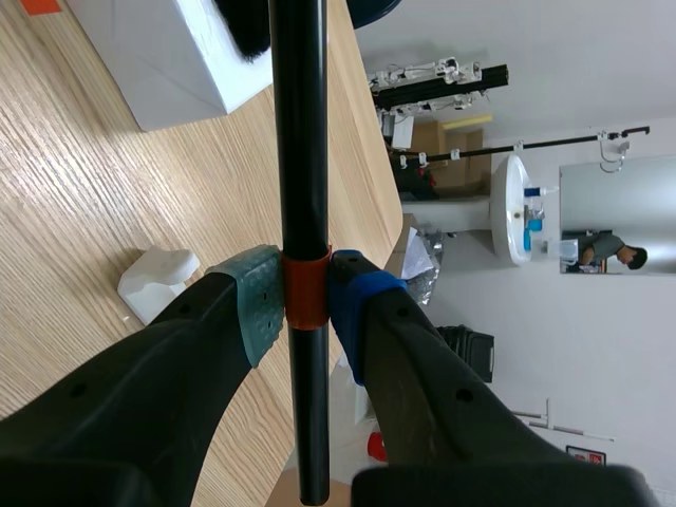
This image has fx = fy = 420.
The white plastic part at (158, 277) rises 55 millimeters from the table.
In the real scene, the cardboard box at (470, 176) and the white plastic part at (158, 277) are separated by 2439 millimeters, point to point.
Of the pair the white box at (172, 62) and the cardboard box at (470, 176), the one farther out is the cardboard box.
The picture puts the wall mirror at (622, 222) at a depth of 2153 millimeters.
